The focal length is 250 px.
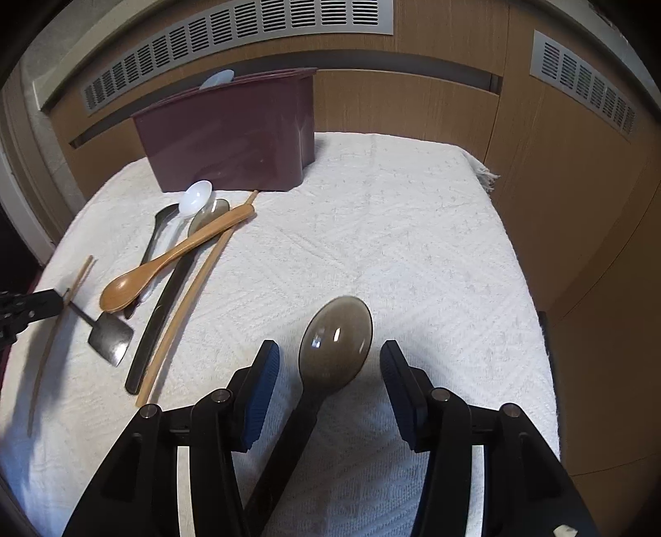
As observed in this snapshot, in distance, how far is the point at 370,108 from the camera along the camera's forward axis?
10.93 inches

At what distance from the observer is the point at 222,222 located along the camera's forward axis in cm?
17.6

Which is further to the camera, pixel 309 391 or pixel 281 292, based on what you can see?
pixel 281 292

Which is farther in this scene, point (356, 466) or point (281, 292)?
point (281, 292)

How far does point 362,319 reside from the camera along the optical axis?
0.380 ft

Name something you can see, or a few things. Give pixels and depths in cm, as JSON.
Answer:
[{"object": "smoky translucent spoon", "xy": [336, 338], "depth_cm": 10.9}]

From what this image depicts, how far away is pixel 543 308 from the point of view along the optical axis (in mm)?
540

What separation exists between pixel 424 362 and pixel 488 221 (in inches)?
5.62

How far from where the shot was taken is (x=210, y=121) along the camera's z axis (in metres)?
0.17

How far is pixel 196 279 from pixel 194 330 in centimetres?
3.7

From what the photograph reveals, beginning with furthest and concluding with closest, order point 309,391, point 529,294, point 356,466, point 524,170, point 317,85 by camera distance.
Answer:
1. point 524,170
2. point 317,85
3. point 529,294
4. point 309,391
5. point 356,466

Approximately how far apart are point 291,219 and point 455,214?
0.441 ft

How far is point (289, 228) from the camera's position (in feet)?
0.60

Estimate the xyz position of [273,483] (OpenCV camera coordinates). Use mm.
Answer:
(-25, 90, 85)

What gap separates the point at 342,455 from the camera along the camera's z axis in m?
0.09

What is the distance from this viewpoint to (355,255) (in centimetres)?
16.4

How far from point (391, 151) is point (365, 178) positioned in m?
0.08

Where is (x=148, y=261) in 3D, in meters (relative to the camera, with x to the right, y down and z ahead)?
(-0.149, -0.016, 0.171)
